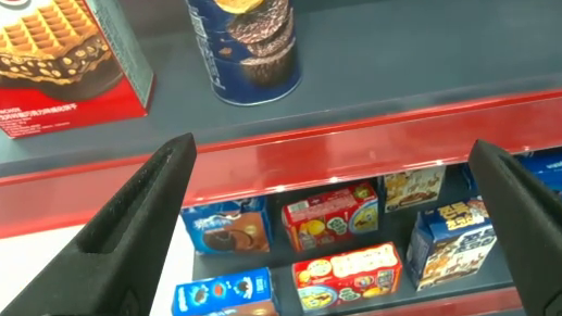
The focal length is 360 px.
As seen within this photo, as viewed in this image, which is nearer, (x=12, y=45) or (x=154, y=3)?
(x=12, y=45)

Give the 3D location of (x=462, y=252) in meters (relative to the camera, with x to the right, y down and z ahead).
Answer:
(0.238, 0.124, 0.445)

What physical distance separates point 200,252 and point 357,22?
439 millimetres

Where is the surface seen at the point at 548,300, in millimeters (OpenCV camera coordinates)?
(64, 34, 80)

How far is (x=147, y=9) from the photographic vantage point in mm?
338

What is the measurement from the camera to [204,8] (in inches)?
7.57

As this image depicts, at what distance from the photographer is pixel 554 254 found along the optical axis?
3.05 inches

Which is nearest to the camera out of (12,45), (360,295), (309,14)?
(12,45)

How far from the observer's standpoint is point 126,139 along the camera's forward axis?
9.02 inches

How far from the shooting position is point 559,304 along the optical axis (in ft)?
0.248

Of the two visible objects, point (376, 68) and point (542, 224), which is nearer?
point (542, 224)

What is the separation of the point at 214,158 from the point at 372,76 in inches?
4.58

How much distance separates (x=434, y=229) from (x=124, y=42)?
1.235 feet

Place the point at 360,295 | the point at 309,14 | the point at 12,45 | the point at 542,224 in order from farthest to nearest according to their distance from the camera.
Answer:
the point at 360,295 → the point at 309,14 → the point at 12,45 → the point at 542,224

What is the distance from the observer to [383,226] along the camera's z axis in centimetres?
56.4

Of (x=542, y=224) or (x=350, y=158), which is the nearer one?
(x=542, y=224)

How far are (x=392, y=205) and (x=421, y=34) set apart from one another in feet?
1.179

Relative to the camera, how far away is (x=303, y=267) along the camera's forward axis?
468mm

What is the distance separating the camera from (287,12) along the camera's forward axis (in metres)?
0.204

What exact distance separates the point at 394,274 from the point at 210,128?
1.158ft

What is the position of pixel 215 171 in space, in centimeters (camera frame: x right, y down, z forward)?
(-4.0, 0.8, 22.4)

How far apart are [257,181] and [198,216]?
0.331m

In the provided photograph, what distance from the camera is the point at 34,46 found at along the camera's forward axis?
205 millimetres
